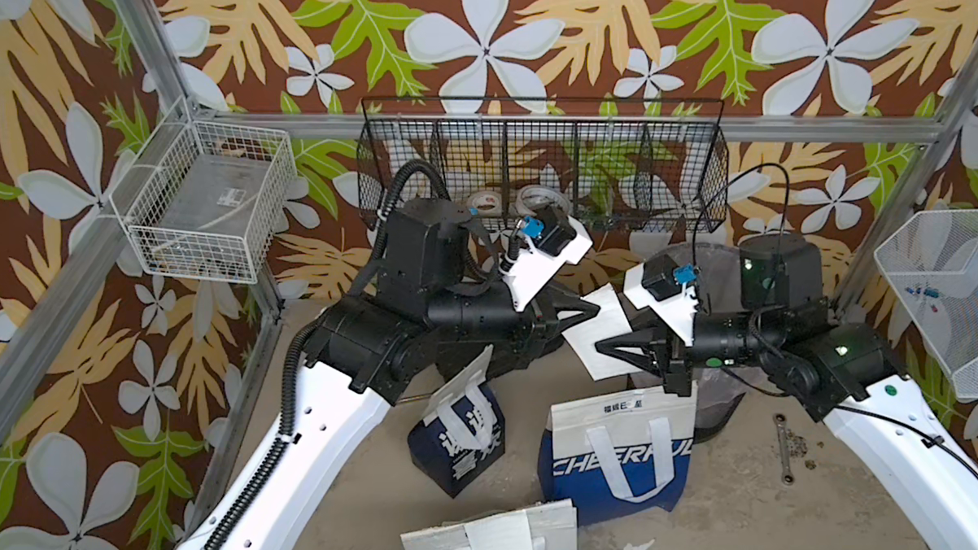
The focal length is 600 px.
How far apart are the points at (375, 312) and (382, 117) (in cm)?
58.2
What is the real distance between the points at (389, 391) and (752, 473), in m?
0.726
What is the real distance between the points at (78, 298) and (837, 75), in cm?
107.9
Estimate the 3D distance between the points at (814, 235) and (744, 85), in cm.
36.5
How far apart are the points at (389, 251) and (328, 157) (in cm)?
62.9
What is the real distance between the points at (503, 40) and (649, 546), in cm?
78.5
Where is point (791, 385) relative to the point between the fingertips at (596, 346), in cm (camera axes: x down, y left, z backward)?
3.8, -15.3, 13.8
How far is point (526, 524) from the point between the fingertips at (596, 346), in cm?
21.4
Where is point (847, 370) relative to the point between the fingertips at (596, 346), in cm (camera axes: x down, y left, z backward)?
2.5, -18.9, 16.3
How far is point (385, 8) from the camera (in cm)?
82.8
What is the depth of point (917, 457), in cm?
45.7
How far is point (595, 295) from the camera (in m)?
0.600
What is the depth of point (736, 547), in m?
0.917
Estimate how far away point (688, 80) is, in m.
0.910
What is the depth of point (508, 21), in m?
0.840
